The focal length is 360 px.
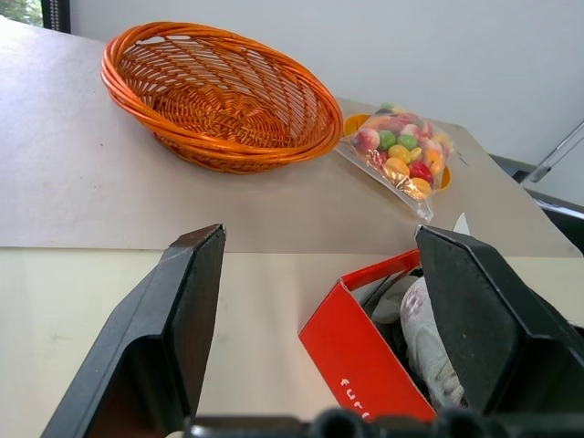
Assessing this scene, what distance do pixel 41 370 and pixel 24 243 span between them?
0.088 m

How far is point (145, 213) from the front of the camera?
0.286 metres

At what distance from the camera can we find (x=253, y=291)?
0.275 m

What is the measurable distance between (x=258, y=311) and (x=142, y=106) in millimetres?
168

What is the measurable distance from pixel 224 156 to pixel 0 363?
20.2 centimetres

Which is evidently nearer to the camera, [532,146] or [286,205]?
[286,205]

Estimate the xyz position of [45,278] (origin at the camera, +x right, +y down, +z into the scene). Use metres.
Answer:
(-0.155, 0.037, 0.223)

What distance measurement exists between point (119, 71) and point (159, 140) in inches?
3.10

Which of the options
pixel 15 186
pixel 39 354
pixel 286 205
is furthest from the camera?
pixel 286 205

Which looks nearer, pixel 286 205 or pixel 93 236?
pixel 93 236

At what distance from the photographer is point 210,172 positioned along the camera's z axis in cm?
35.3

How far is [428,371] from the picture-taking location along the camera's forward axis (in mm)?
224

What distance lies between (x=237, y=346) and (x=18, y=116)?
0.274 meters

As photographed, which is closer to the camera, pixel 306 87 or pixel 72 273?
pixel 72 273

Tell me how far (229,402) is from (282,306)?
0.081 metres

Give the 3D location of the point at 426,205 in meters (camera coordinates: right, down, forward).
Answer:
(0.156, -0.017, 0.422)

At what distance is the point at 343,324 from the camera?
0.223 meters

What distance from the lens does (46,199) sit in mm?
262

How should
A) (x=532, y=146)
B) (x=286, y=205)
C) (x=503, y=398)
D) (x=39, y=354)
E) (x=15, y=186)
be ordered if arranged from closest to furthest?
1. (x=503, y=398)
2. (x=39, y=354)
3. (x=15, y=186)
4. (x=286, y=205)
5. (x=532, y=146)

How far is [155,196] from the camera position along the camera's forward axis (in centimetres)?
30.2

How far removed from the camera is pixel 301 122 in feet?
1.439

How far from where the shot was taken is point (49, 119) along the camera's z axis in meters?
0.320

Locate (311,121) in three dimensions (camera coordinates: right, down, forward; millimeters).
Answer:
(22, -117, 430)
